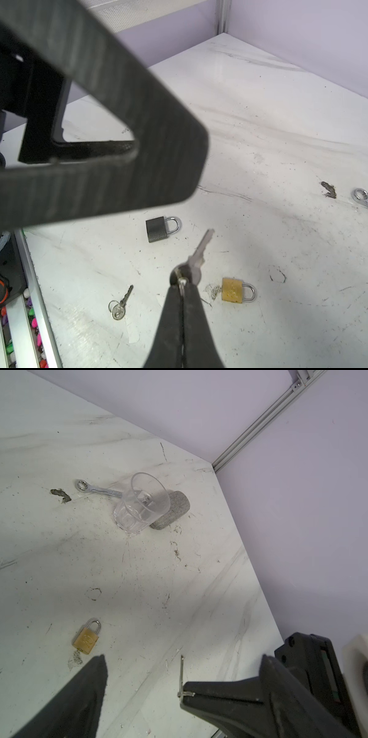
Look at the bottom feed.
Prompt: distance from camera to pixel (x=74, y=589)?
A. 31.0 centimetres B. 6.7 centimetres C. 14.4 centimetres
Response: A

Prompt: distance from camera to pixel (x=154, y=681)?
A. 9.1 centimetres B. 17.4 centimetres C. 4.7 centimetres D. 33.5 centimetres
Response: D

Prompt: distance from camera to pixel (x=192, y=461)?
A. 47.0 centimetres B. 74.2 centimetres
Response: B

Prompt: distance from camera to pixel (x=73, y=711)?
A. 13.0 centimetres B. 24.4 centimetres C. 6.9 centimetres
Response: C

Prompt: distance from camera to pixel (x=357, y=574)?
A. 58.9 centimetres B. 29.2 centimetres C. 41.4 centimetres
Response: A

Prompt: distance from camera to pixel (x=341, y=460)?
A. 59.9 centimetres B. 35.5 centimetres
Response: A

